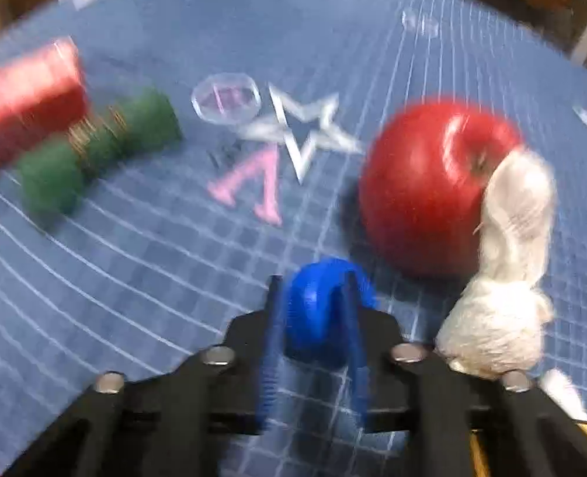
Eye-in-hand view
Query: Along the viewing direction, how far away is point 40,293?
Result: ~13.3 centimetres
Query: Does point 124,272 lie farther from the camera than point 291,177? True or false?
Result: false
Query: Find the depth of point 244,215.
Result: ~16.8 centimetres
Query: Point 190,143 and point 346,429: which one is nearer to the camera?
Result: point 346,429
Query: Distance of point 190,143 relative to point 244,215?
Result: ~5.6 centimetres
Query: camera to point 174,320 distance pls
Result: ~13.8 centimetres
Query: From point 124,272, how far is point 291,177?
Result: ~9.5 centimetres
